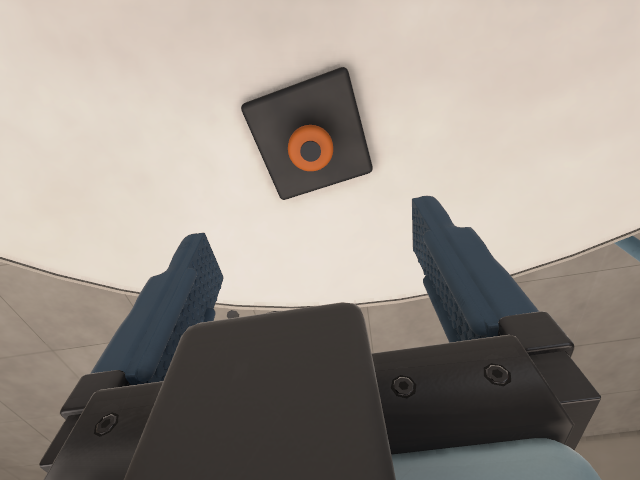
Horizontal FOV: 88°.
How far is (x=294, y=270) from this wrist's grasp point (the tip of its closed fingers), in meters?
0.255

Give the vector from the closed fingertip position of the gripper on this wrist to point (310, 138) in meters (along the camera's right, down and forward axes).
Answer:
(-0.004, -0.087, 0.125)

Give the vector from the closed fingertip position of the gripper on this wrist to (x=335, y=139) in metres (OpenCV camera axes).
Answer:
(0.018, -0.094, 0.153)

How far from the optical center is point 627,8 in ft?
0.891

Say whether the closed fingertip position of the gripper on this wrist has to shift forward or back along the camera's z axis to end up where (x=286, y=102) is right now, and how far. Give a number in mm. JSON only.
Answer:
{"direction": "forward", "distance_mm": 134}

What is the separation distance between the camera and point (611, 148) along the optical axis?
1.104 ft

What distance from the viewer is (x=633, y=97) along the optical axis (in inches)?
12.21

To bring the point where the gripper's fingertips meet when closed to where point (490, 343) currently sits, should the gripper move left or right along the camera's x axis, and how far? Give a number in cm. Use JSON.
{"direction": "right", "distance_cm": 3.9}

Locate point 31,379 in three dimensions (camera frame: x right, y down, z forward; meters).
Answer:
(-1.465, 0.708, 1.692)

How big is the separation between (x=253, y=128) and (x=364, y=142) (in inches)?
4.07

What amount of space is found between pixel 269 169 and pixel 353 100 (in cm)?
10.1

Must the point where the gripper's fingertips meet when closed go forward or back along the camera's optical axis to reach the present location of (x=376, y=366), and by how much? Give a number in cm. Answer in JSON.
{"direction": "back", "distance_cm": 8.9}

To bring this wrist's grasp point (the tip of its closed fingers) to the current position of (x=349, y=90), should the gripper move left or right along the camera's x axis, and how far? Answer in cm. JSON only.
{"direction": "right", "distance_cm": 3.0}

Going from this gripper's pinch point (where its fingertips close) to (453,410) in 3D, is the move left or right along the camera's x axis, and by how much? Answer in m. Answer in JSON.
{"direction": "right", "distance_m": 0.028}

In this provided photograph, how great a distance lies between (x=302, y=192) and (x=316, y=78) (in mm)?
106

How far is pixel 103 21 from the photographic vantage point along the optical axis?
0.867ft

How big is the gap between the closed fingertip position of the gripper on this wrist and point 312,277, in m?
0.262

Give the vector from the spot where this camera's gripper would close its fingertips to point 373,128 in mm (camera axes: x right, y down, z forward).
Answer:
(55, -106, 159)

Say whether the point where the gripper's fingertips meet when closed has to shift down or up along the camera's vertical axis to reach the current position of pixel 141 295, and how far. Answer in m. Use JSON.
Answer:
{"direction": "down", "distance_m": 0.020}

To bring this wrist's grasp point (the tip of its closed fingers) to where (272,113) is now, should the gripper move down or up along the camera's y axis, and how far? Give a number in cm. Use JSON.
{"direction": "up", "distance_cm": 11.3}
